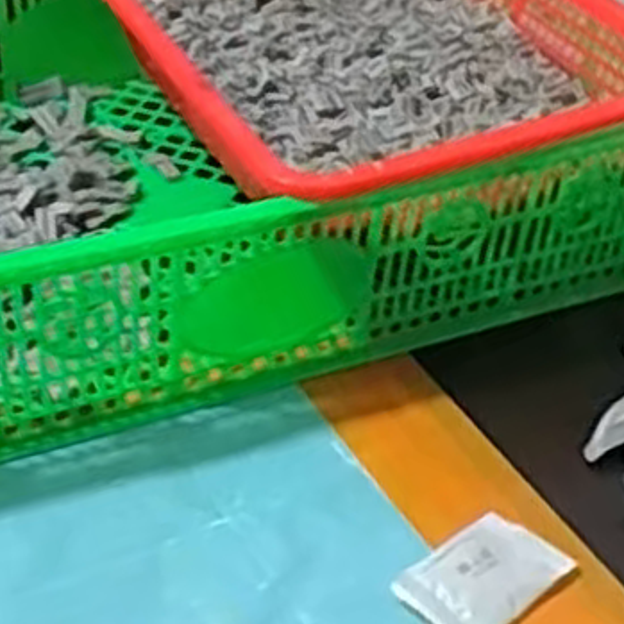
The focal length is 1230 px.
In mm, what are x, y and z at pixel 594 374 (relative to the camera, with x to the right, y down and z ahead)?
(128, 29, 569)

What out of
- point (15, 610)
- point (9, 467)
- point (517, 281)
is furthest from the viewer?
point (517, 281)

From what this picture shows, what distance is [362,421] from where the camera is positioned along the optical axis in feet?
1.76

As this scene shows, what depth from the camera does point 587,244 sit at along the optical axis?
1.993 ft

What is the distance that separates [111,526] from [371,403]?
0.442 ft

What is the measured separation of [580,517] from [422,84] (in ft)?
0.84

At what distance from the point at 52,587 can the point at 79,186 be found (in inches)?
9.42

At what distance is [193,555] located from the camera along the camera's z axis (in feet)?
1.53

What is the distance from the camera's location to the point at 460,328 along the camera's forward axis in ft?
1.95

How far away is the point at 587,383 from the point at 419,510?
11.4 cm

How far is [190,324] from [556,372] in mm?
173

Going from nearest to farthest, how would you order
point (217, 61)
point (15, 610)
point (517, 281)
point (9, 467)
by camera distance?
point (15, 610) → point (9, 467) → point (517, 281) → point (217, 61)

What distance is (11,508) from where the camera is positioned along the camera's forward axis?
479 millimetres

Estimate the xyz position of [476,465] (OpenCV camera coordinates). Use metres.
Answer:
(0.070, 0.065, 0.527)

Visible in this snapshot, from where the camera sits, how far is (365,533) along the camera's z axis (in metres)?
0.49

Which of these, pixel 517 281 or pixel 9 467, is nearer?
pixel 9 467

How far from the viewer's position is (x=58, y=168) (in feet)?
2.08

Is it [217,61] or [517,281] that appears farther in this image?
[217,61]

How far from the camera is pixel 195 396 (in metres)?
0.54

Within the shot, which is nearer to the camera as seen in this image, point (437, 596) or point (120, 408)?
point (437, 596)

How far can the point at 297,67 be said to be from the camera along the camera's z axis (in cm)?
68.7

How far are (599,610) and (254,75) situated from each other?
34.6 cm

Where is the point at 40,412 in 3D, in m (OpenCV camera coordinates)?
(-0.113, 0.042, 0.509)
